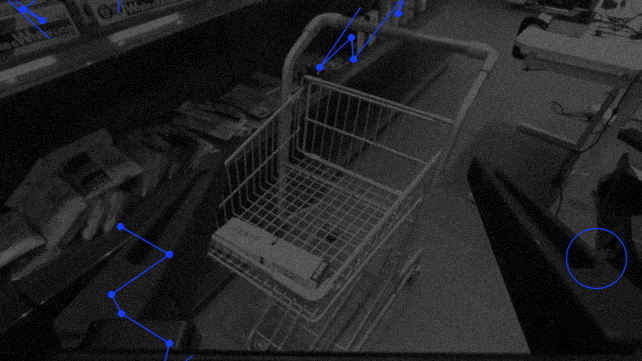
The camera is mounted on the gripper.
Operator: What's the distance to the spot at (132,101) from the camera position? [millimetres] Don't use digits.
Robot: one thousand thirty-eight millimetres
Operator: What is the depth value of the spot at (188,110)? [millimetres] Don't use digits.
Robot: one thousand one hundred forty-two millimetres
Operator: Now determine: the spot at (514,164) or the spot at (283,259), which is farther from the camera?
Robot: the spot at (514,164)
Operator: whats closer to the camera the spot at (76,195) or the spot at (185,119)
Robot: the spot at (76,195)
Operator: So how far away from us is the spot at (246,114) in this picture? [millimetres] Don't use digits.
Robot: one thousand one hundred fifty-six millimetres
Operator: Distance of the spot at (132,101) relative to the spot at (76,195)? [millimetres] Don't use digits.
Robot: three hundred sixty-five millimetres
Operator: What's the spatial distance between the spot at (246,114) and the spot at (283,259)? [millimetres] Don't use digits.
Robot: six hundred ninety-two millimetres
